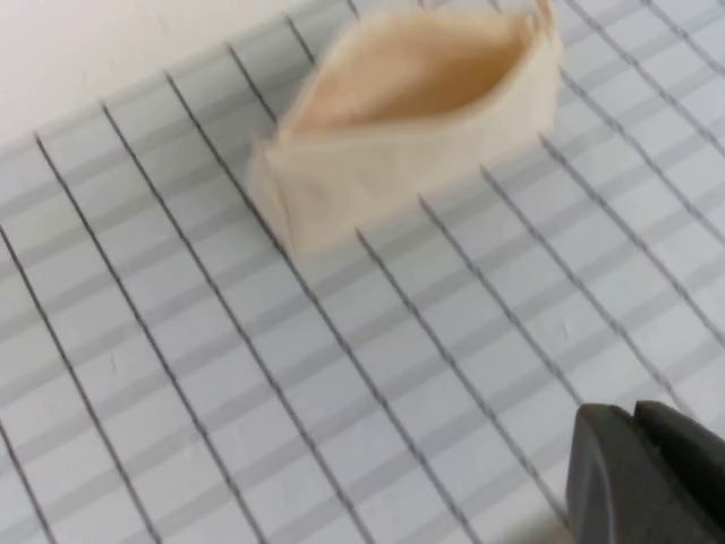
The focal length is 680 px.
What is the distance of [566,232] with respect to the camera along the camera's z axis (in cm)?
46.1

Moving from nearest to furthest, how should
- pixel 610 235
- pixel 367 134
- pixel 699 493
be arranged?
pixel 699 493 < pixel 367 134 < pixel 610 235

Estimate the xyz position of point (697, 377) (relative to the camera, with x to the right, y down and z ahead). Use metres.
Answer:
(0.205, 0.059, 0.417)

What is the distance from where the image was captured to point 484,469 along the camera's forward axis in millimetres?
395

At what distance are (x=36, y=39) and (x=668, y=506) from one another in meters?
0.440

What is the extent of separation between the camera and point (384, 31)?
1.315ft

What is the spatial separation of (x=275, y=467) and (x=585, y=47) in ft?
1.293

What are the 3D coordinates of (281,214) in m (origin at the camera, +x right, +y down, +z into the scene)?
(-0.045, -0.039, 0.402)

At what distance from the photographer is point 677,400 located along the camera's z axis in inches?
16.20

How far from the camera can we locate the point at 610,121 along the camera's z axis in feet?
1.669

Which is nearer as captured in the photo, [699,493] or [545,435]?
[699,493]

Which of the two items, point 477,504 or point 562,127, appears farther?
point 562,127

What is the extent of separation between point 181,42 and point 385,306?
236 millimetres

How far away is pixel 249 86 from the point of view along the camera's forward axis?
50.1 centimetres

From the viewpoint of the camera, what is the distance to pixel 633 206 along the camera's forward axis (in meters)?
0.479

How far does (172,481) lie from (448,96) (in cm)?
29.9

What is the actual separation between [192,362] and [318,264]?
0.101 metres

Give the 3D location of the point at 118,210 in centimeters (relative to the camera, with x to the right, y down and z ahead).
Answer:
(-16.2, -4.8, 46.5)

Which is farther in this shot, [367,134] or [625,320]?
[625,320]

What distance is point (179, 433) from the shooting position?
1.330 ft

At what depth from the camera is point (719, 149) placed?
49.7 cm

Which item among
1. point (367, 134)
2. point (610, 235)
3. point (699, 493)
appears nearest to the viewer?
point (699, 493)

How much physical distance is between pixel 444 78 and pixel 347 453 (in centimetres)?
24.8
